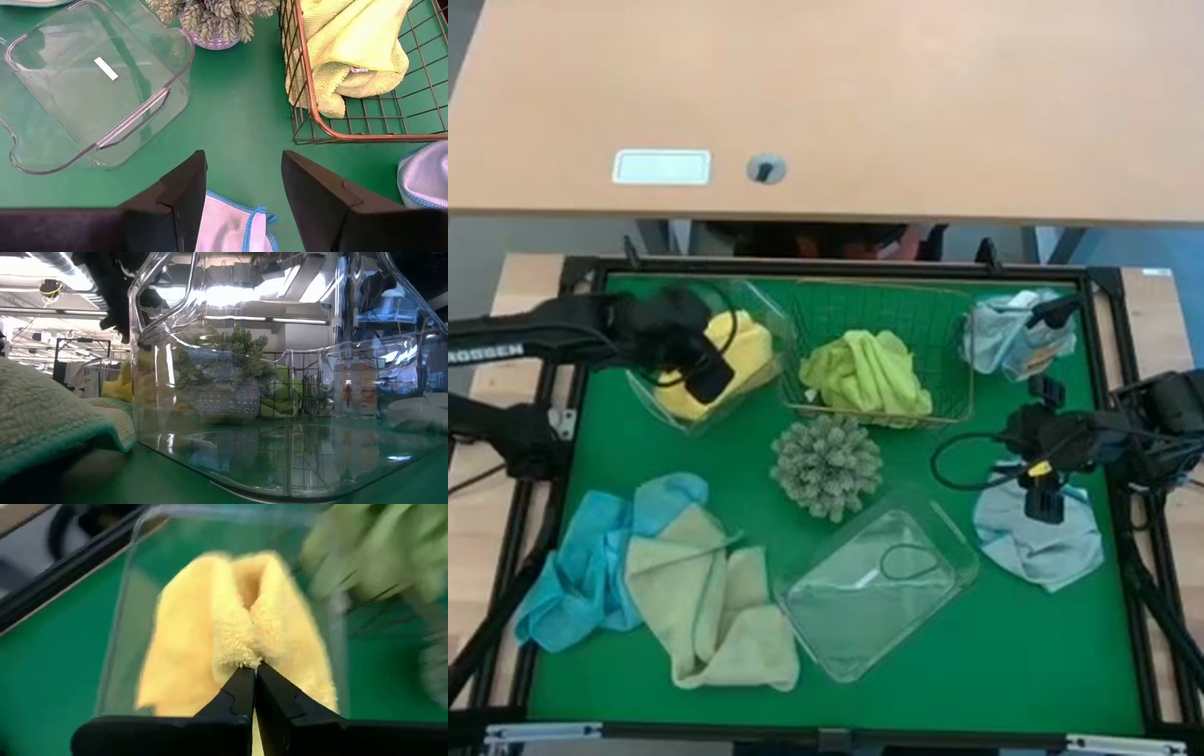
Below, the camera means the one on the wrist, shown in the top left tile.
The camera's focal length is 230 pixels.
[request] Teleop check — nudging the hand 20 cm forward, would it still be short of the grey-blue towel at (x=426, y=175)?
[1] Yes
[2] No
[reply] 2
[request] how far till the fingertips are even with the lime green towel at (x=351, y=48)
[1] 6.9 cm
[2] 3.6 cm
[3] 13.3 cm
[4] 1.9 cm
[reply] 3
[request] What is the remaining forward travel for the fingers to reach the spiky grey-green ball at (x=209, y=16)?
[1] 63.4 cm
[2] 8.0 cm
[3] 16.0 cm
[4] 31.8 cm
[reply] 3
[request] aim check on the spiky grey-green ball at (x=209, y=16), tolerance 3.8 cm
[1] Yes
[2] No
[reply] 2
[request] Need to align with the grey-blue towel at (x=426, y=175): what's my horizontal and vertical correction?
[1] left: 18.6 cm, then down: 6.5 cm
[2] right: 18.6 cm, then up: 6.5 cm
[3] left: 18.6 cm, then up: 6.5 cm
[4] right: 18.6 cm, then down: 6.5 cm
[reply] 4
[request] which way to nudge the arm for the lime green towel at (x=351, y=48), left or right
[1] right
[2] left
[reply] 1
